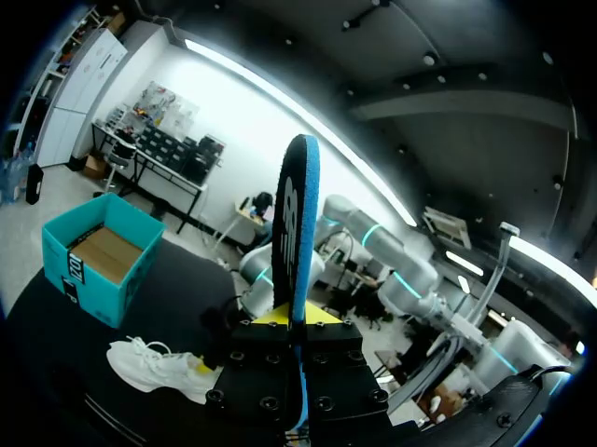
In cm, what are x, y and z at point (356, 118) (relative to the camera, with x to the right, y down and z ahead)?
(94.3, -179.6, 275.5)

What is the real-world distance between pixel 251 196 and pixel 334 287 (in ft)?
8.820

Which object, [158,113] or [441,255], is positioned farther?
[441,255]

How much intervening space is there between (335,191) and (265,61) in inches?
104.55

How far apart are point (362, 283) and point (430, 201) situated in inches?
96.05

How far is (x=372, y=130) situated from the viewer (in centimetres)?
305.3

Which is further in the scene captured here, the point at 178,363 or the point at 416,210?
the point at 416,210

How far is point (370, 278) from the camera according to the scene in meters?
4.136

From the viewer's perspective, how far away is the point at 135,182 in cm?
234.4

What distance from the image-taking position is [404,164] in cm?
344.6

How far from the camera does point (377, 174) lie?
324.1 cm

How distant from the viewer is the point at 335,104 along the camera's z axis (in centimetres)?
273.9

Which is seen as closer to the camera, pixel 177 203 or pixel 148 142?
pixel 148 142

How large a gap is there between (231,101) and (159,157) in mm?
1420

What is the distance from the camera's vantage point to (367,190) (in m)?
3.905

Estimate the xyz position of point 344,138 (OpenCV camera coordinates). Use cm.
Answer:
(72.9, -144.4, 284.9)

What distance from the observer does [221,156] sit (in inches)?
108.31
